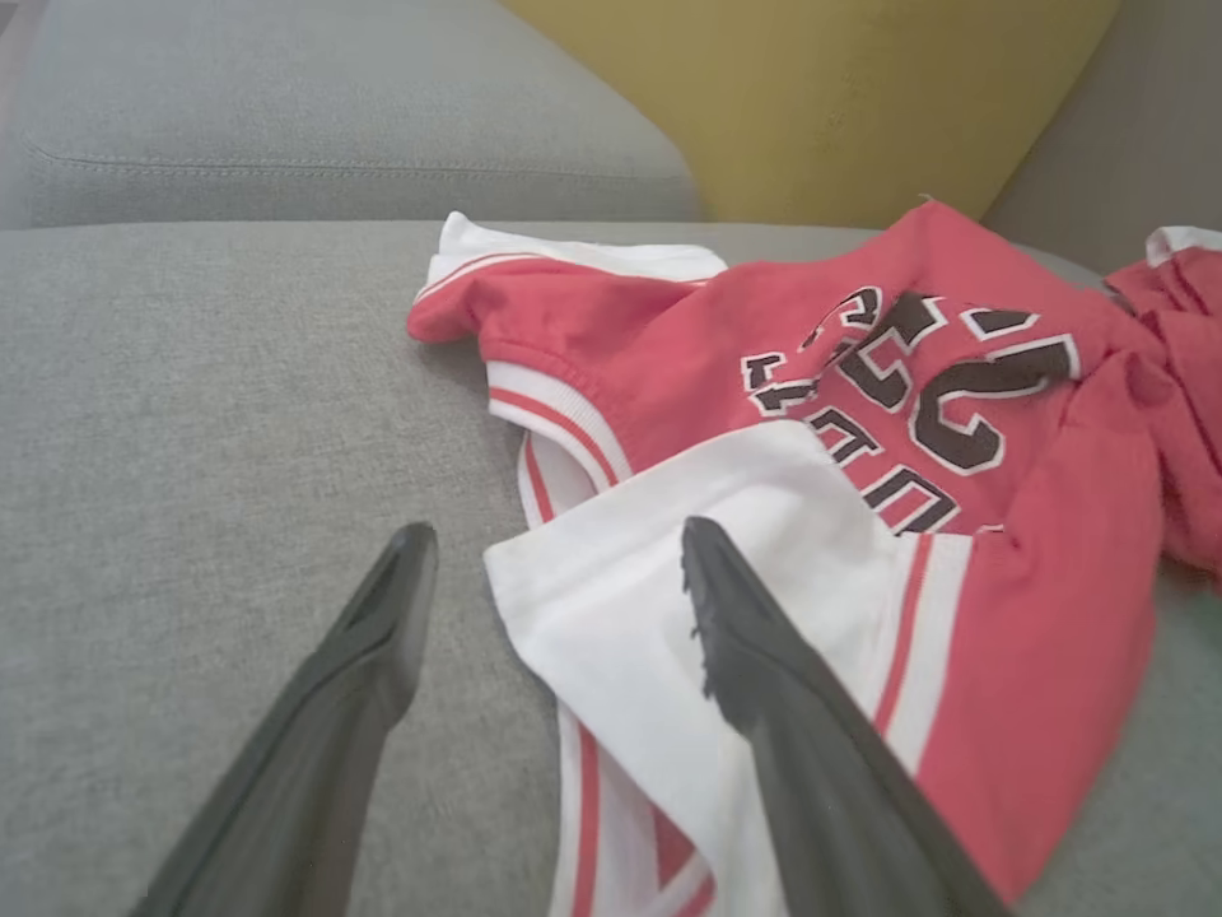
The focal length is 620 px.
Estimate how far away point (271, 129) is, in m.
0.41
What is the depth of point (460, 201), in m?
0.47
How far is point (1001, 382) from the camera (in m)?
0.22
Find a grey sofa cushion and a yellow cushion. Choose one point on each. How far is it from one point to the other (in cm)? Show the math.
Grey sofa cushion: pixel (213, 110), depth: about 40.4 cm
Yellow cushion: pixel (840, 106), depth: about 51.2 cm
Offset across the image: about 47.3 cm
Depth offset = 51.2 - 40.4 = 10.8 cm
Total distance = sqrt(offset across the image^2 + depth offset^2) = sqrt(47.3^2 + 10.8^2) = 48.5 cm
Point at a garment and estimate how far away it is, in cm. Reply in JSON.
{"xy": [1044, 424], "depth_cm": 20.9}
